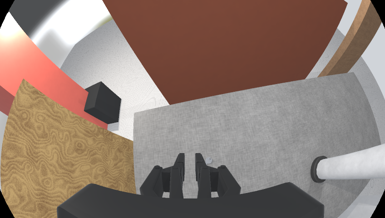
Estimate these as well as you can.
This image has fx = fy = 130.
Prompt: If you stretched a string from the key @ (x=208, y=160) straight to pixel (x=309, y=66), how long would it be?
[1] 45.7 inches
[2] 20.8 inches
[3] 30.9 inches
[4] 14.1 inches
Response: [1] 45.7 inches

Prompt: For the log: distance between pixel (x=93, y=127) and pixel (x=74, y=146)?
[1] 1.9 inches
[2] 6.1 inches
[3] 3.4 inches
Response: [2] 6.1 inches

Prompt: Now find how far pixel (x=176, y=27) is from pixel (x=229, y=75).
[1] 18.8 inches
[2] 30.2 inches
Response: [1] 18.8 inches

Prompt: Would the key @ (x=208, y=160) be more than 7 inches from the camera in this shot?
[1] No
[2] Yes
Response: [2] Yes

Prompt: How much further from the lens than pixel (x=123, y=12) is pixel (x=309, y=66)?
[1] 27.9 inches
[2] 15.7 inches
Response: [2] 15.7 inches

